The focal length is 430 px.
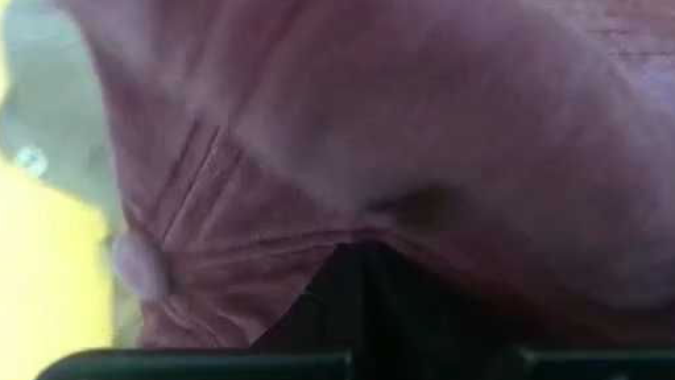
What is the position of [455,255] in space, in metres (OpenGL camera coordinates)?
(0.031, -0.017, -0.114)

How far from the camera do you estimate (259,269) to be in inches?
5.00

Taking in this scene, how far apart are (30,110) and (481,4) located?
15.1 centimetres

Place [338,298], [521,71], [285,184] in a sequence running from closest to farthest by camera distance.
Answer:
[338,298], [521,71], [285,184]

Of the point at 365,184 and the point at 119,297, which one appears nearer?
the point at 365,184

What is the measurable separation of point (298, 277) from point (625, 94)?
3.71 inches

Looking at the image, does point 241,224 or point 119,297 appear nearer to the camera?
point 241,224

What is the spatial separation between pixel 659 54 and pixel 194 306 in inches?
5.79

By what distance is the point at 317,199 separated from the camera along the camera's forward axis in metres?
0.12

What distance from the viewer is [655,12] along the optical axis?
0.11 m

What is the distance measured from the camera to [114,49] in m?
0.12

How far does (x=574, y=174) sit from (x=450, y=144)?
0.095 ft

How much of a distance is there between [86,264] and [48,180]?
0.04 metres

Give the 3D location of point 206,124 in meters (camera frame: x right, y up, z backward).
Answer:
(-0.039, 0.019, -0.124)

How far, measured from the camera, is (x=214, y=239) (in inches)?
5.07

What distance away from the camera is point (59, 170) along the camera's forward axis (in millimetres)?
148

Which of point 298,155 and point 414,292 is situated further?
point 298,155

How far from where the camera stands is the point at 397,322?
7.4cm

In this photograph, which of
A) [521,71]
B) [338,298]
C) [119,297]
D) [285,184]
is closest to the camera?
[338,298]

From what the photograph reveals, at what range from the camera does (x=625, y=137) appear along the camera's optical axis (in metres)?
0.10

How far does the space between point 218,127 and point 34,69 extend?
7.7 centimetres

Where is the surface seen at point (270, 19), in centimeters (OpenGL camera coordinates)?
(-1.8, 4.5, -11.0)

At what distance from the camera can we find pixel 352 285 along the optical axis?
80 millimetres
